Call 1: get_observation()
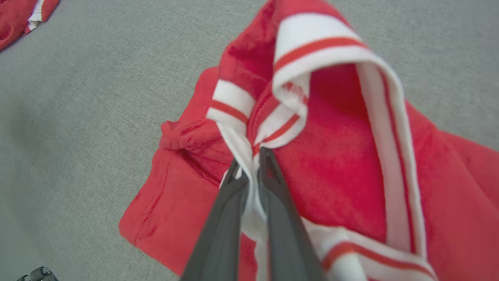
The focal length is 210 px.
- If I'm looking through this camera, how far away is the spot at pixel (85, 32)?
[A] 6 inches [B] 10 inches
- [B]
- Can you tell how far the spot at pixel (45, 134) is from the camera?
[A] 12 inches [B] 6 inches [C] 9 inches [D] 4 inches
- [C]
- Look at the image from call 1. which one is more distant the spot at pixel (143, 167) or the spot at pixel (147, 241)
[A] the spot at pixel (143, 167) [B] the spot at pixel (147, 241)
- [A]
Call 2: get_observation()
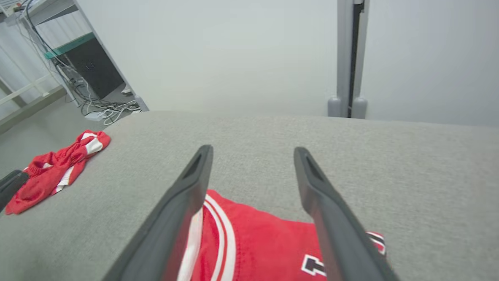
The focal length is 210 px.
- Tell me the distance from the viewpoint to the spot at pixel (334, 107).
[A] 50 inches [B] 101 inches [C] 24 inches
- [C]
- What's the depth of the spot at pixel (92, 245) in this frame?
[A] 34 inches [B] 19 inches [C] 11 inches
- [C]
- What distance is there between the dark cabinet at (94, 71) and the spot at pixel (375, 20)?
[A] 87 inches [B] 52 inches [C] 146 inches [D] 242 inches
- [A]
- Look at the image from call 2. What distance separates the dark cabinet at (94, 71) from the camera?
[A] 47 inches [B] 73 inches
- [B]
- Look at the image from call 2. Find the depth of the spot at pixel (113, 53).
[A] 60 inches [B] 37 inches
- [B]
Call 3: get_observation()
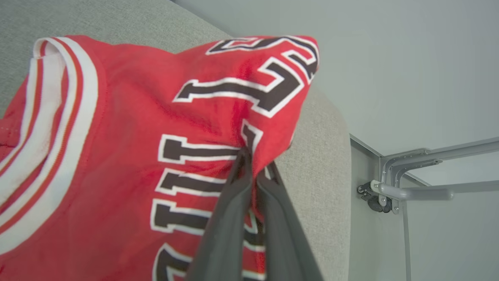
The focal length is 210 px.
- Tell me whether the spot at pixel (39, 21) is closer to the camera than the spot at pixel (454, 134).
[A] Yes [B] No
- [A]
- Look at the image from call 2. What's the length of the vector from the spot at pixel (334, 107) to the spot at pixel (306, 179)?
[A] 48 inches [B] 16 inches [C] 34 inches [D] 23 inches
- [D]
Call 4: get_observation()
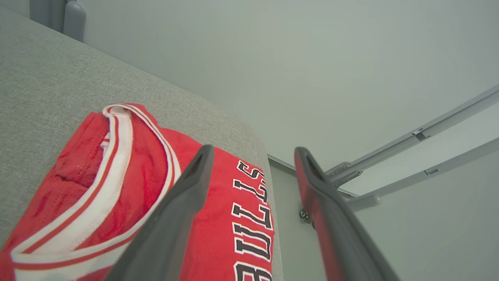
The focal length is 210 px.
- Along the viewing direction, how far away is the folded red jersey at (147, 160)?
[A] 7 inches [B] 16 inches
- [A]
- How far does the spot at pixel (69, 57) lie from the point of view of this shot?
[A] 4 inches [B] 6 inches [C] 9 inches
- [C]
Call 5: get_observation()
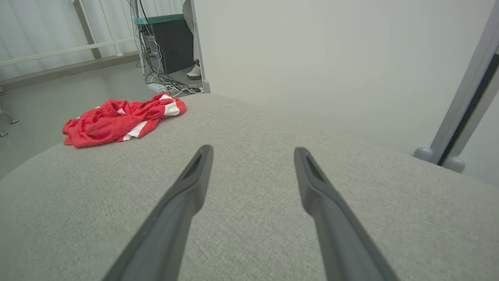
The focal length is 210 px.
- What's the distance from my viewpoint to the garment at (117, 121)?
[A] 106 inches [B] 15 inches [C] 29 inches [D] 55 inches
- [B]
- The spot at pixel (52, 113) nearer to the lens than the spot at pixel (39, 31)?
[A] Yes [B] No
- [A]
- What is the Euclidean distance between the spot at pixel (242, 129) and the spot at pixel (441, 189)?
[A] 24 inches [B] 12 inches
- [B]
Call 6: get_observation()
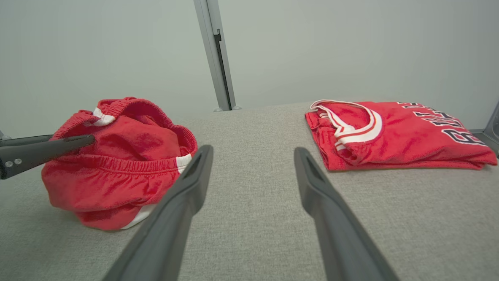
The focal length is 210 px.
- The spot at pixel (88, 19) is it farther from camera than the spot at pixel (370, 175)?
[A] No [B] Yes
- [B]
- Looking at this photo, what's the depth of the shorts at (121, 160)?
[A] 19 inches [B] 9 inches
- [B]
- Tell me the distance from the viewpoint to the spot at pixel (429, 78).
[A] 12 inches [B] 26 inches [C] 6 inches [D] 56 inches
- [B]
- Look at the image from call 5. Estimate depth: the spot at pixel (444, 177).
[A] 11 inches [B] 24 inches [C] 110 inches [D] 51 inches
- [A]
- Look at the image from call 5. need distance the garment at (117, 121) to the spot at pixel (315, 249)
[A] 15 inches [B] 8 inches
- [A]
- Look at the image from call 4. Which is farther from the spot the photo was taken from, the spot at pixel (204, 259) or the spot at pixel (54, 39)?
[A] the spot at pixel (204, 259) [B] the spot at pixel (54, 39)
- [B]
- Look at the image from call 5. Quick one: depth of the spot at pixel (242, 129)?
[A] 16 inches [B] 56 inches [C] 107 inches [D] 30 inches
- [A]
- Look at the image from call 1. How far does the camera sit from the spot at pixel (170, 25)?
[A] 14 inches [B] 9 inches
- [B]
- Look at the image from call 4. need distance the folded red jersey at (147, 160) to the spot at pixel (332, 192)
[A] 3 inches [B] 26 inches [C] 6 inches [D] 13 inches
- [C]
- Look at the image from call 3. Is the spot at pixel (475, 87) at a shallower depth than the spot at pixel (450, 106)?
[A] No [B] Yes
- [B]
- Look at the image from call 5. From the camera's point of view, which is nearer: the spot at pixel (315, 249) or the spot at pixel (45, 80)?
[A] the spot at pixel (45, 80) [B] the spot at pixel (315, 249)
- [B]
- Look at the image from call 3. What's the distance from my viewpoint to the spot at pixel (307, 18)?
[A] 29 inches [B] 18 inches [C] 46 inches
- [B]
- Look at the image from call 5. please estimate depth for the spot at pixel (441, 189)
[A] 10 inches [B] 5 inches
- [A]
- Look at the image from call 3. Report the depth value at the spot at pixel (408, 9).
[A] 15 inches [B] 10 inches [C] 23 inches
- [A]
